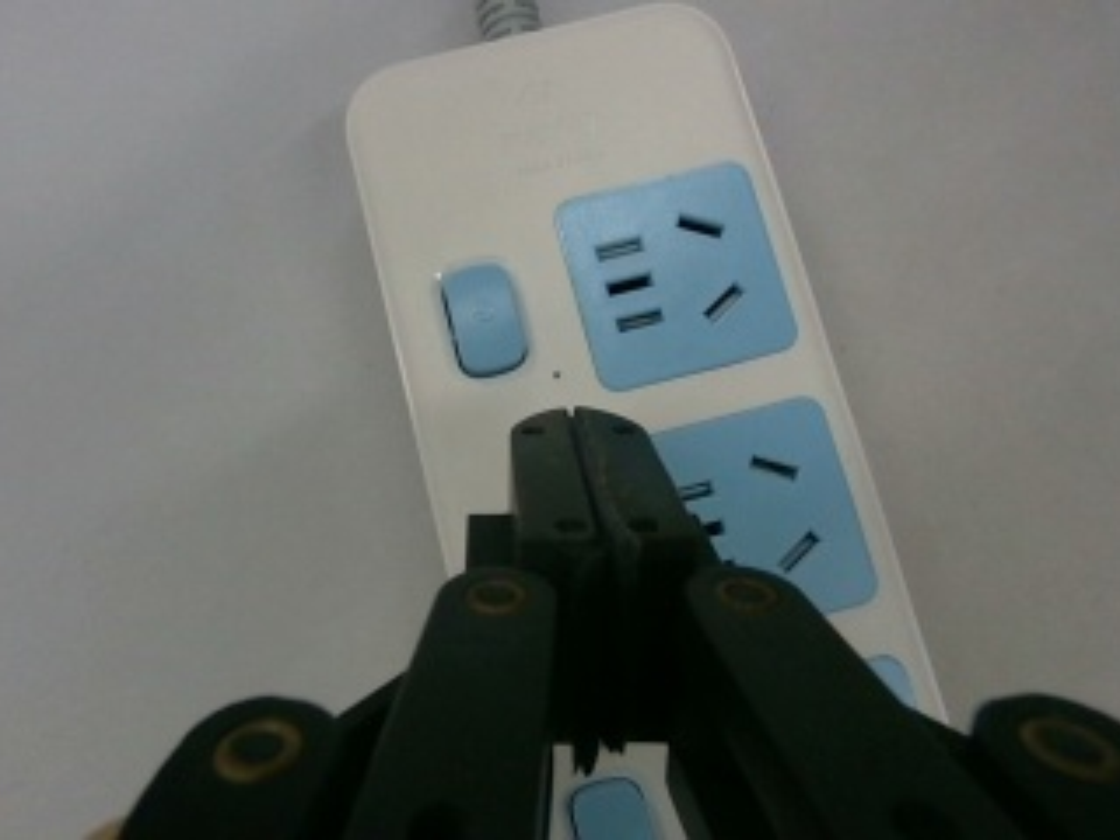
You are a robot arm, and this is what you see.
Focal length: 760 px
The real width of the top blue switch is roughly 1.2 centimetres.
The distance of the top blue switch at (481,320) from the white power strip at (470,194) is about 2.3 centimetres.
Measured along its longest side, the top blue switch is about 1.9 centimetres.
